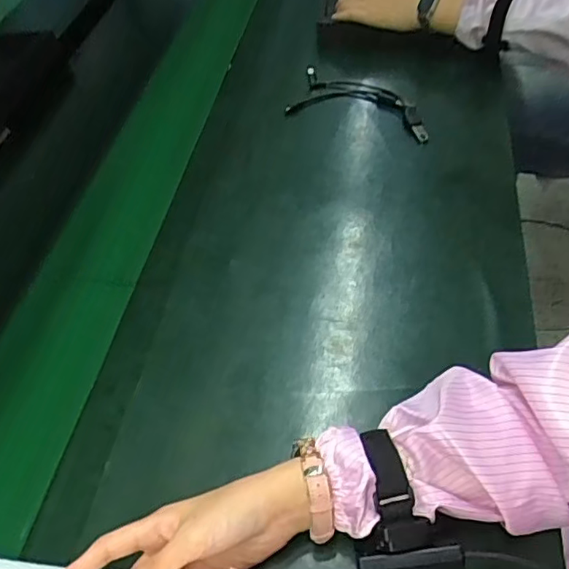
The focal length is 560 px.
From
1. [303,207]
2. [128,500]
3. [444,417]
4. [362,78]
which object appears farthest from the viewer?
[362,78]

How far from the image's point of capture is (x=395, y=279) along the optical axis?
21.97 inches

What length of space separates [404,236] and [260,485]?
1.043 ft

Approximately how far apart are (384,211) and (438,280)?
0.358ft

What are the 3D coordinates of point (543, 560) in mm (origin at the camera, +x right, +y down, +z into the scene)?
(178, 190, 388)

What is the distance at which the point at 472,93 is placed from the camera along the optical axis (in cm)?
82.3

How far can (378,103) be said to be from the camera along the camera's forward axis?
0.751 meters

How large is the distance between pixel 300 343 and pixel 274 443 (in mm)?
100

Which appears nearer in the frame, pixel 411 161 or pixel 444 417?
pixel 444 417

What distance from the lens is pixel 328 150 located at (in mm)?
700

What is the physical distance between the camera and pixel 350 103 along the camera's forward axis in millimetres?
764

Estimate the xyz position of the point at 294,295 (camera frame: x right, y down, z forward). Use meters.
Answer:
(0.010, 0.010, 0.557)

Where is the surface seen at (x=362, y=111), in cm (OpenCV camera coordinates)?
(10.4, -22.8, 74.6)

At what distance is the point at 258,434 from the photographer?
1.537 ft

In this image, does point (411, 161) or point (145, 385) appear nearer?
point (145, 385)

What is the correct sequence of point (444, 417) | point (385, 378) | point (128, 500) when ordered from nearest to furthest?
point (444, 417)
point (128, 500)
point (385, 378)

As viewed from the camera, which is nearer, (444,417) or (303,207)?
(444,417)

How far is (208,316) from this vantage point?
0.538 meters

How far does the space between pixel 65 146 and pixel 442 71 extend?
0.725 m

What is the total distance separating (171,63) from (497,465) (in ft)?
2.894

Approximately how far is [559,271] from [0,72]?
131.3cm

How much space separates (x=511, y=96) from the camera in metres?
0.863

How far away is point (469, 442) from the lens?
0.373 meters
